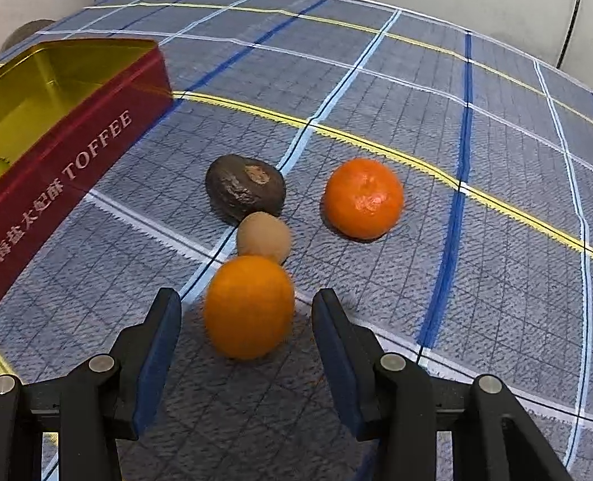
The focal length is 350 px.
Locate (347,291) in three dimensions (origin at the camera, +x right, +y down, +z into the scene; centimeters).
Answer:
(2.3, 2.3, 15.2)

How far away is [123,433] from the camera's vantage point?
6.1cm

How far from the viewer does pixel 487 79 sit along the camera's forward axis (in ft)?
0.929

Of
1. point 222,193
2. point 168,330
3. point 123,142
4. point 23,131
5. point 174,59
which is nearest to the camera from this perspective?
point 168,330

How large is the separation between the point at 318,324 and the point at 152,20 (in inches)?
17.28

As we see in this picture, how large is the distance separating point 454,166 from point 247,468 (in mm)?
200

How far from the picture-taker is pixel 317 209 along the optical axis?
0.177m

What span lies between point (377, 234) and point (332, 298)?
0.191 feet

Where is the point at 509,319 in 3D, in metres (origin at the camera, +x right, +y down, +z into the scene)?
(0.106, 0.040, 0.144)

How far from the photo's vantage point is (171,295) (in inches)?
4.05

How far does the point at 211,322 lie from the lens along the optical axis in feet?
0.380

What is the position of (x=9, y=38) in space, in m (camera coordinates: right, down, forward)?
(-1.256, -0.891, 0.930)

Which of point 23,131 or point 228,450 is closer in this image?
point 228,450

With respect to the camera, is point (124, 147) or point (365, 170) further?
point (124, 147)

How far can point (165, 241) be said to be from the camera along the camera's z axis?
16.2cm

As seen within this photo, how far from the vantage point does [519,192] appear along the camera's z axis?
0.630 feet

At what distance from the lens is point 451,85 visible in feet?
0.872

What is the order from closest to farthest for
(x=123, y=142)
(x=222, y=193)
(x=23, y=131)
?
1. (x=222, y=193)
2. (x=123, y=142)
3. (x=23, y=131)

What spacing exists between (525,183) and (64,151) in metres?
0.289

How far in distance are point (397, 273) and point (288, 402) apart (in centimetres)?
7.6

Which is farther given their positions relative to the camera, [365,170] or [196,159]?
[196,159]

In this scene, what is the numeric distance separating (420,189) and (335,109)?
87 mm

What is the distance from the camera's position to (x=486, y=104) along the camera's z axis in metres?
0.252
